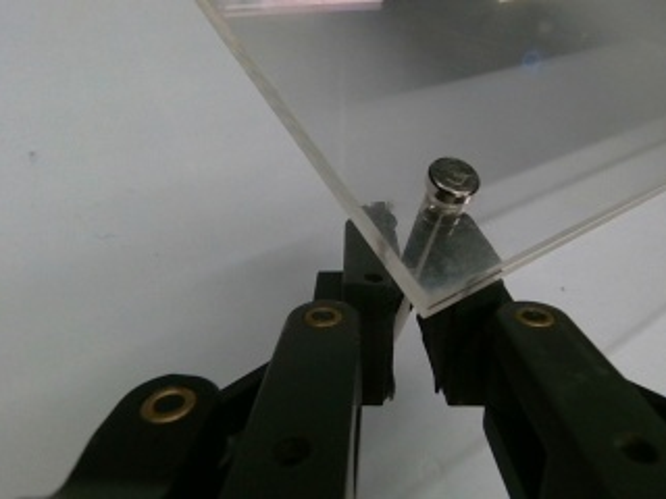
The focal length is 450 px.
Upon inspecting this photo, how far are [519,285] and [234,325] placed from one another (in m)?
0.086

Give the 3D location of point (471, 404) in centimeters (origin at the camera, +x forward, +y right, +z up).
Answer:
(8.1, 2.5, -2.8)

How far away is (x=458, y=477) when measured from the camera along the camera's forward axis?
0.367 feet

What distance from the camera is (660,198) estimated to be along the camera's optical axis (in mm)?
174

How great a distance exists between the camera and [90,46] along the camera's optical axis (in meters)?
0.150

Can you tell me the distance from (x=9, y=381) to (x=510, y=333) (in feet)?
0.348

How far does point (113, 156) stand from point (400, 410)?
10.7 cm

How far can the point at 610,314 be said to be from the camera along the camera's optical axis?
0.468 ft

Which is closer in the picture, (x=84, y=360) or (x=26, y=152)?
(x=84, y=360)

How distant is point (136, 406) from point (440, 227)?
58 mm

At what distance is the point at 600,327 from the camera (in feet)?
0.459

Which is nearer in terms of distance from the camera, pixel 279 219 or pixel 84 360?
pixel 84 360

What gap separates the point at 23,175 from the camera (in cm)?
12.7

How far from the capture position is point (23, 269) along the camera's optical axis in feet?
0.380

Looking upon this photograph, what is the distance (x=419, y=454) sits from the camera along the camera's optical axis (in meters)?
0.113

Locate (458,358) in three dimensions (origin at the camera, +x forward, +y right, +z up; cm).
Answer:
(7.9, 2.3, -2.0)
